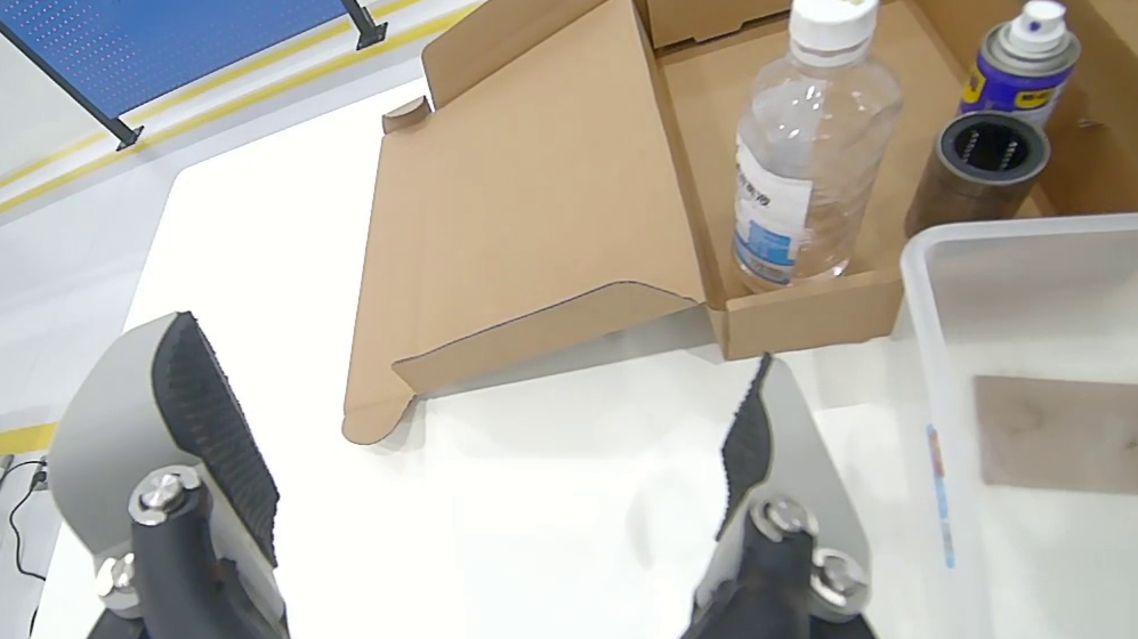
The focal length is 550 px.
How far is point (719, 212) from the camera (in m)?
0.384
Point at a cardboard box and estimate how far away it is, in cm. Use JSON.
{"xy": [559, 204], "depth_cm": 38.0}
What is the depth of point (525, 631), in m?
0.309
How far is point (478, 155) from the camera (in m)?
0.459
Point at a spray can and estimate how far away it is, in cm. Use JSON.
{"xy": [1025, 57], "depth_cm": 25.0}
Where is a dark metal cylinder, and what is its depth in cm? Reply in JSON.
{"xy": [985, 162], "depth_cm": 27.4}
